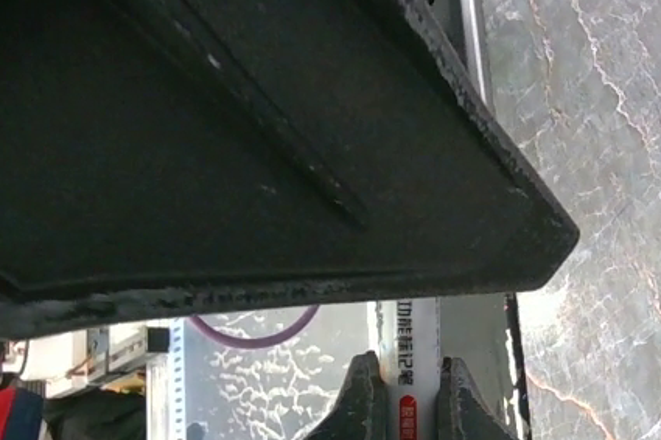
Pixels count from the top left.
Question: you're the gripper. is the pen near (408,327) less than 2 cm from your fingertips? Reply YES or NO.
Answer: NO

